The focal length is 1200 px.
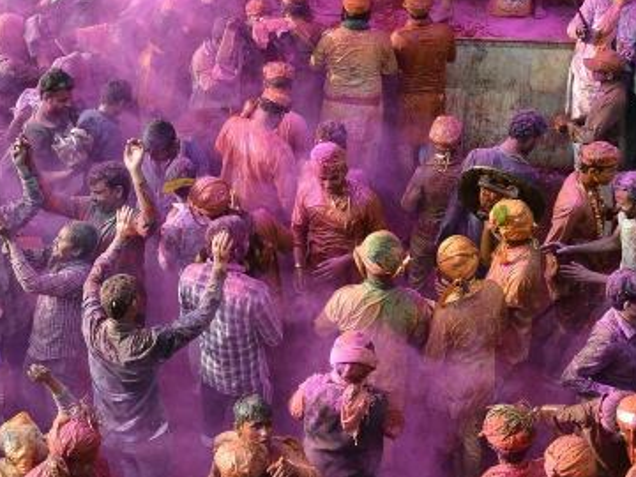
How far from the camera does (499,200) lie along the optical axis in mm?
5880

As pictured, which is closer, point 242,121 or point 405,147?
point 242,121

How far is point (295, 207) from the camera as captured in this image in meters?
6.14

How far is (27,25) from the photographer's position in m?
7.90

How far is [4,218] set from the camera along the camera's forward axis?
5.64 metres

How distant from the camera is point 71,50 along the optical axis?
7.95m

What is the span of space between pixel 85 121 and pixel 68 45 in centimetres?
175

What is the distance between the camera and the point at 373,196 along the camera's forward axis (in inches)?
242

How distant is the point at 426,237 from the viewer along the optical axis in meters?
6.83

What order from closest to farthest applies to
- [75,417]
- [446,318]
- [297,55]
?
1. [75,417]
2. [446,318]
3. [297,55]

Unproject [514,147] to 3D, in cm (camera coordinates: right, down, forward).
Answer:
(103, -48, 639)

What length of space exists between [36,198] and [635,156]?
14.1ft

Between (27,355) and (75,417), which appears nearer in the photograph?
(75,417)

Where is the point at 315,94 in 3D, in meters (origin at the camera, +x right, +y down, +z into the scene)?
(-0.02, -0.94, 7.84)

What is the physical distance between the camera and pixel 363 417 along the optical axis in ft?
15.5

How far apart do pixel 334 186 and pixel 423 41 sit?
6.35 ft

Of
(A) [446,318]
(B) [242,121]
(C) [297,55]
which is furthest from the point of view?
(C) [297,55]

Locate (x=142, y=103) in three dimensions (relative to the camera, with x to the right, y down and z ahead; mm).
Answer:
(-1152, -884, 7782)

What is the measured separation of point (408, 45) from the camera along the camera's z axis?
7547 millimetres

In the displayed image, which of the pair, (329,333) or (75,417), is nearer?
(75,417)

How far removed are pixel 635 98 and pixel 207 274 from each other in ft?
13.4

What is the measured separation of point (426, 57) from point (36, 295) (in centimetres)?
313

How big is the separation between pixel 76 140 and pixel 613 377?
117 inches
